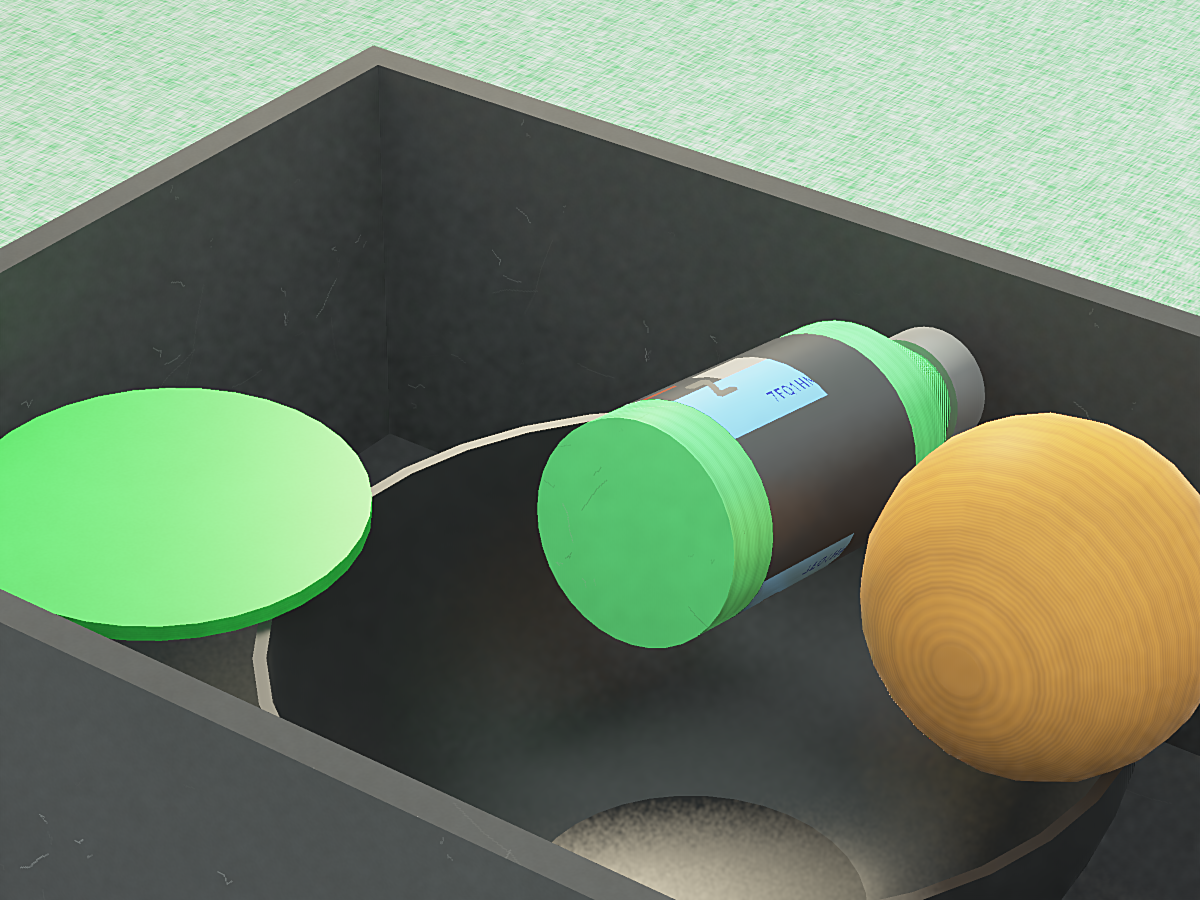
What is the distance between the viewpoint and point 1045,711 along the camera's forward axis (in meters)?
0.690

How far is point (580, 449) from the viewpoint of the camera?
738 millimetres

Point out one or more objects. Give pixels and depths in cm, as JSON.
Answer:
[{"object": "bottle", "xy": [746, 475], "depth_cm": 72.8}]

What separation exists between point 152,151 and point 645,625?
2.132m

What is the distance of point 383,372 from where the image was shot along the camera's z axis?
3.204 ft

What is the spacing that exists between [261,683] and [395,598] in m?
0.082

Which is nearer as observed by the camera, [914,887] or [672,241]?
[914,887]

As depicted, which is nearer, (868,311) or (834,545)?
(834,545)

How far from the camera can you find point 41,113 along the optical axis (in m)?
2.878

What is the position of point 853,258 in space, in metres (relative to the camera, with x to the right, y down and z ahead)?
(0.063, -0.048, 0.857)

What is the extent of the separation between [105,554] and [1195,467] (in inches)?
10.21

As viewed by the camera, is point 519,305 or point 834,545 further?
point 519,305

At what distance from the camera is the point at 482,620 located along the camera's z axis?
0.843 meters

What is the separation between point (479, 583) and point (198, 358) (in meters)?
0.112

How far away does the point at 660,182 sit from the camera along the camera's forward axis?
2.902 feet

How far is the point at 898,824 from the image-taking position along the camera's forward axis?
823mm

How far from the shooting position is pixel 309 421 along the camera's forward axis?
83.0 cm

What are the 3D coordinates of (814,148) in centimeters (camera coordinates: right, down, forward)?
(17.7, -24.9, 283.0)
